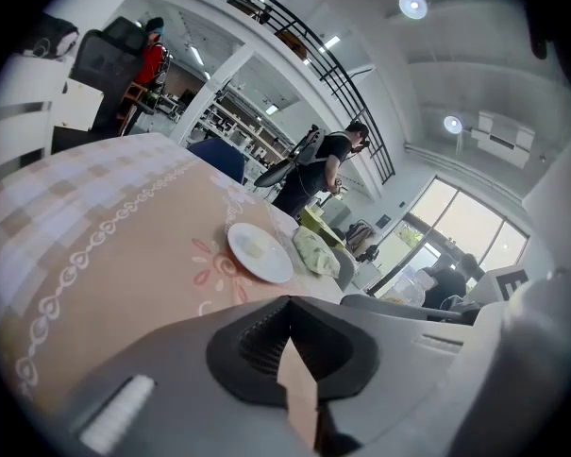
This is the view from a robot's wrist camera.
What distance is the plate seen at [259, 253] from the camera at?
In this image, the depth of the plate seen at [259, 253] is roughly 0.27 meters.
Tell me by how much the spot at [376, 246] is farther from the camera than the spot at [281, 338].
The spot at [376, 246] is farther from the camera than the spot at [281, 338] by 3.50 meters.
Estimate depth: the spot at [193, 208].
In this image, the depth of the spot at [193, 208] is roughly 0.23 meters.
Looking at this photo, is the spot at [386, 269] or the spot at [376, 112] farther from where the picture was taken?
Comparing how far the spot at [386, 269] and the spot at [376, 112] are from the camera, the farther is the spot at [386, 269].
